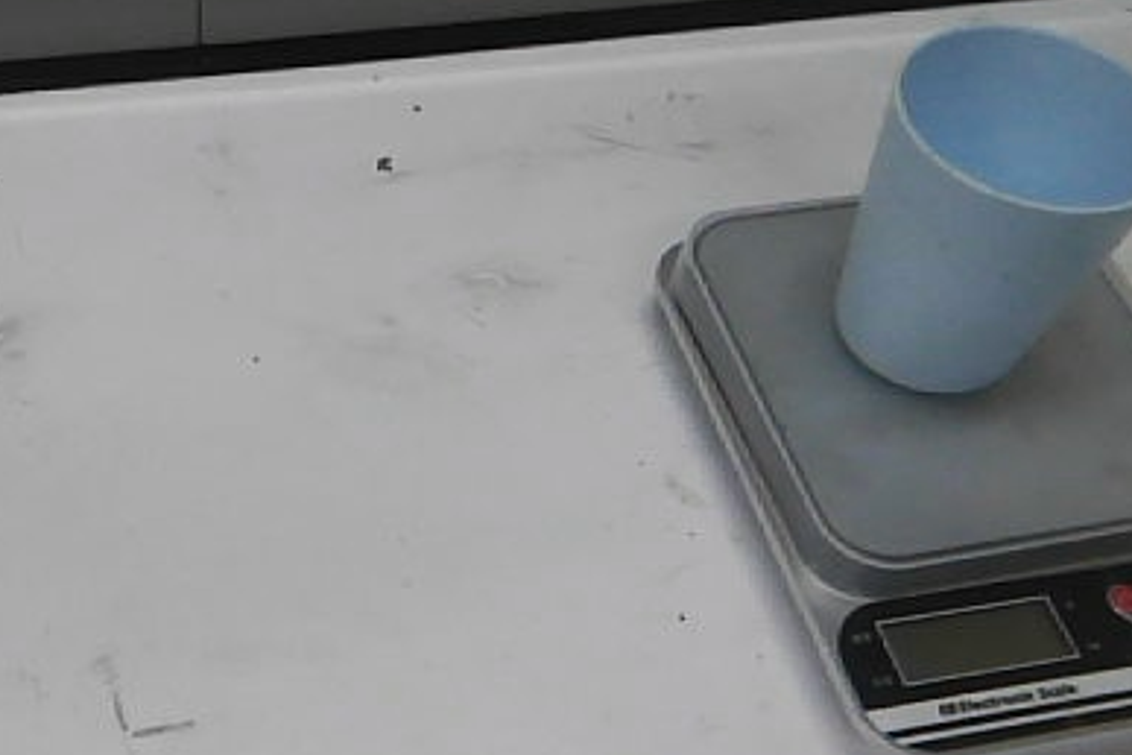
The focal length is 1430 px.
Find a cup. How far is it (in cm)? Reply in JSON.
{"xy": [1022, 153], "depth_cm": 40.9}
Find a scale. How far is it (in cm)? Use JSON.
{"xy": [1022, 563], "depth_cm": 41.5}
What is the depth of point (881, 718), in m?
0.387
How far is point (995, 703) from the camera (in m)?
0.393
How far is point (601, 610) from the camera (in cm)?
42.6
